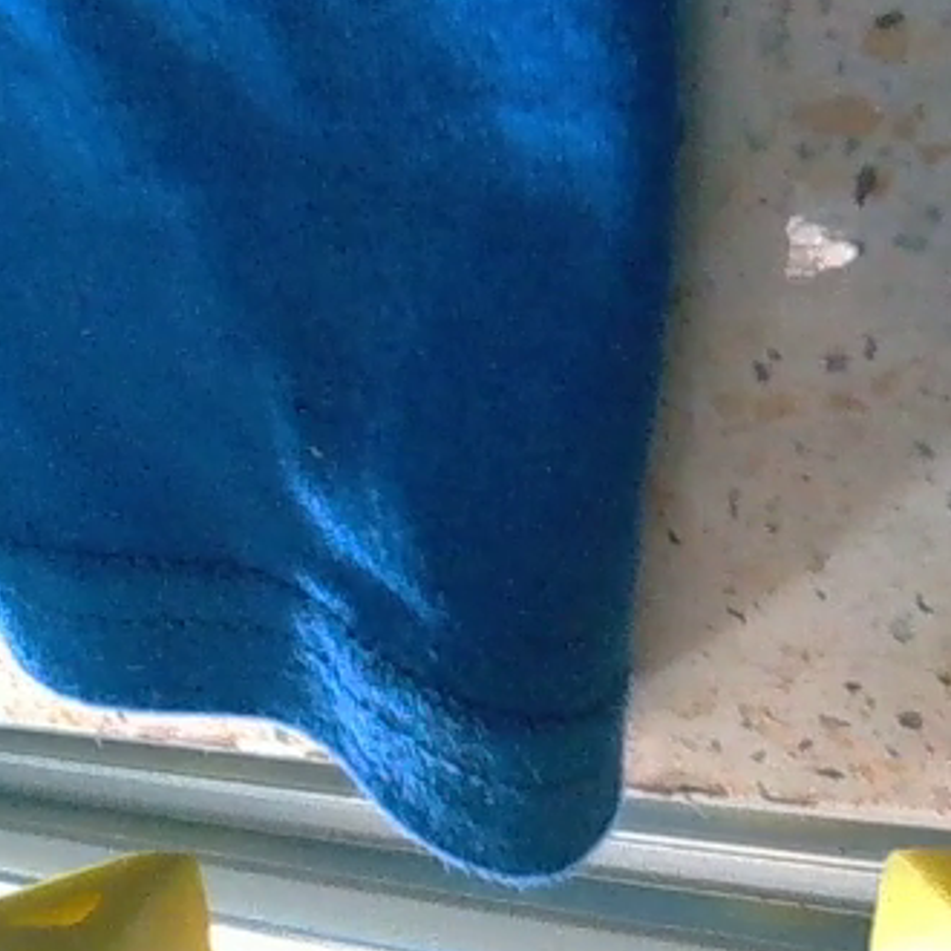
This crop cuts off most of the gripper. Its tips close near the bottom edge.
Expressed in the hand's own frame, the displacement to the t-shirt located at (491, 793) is 0.4 cm left, 0.2 cm up and 1.1 cm forward.
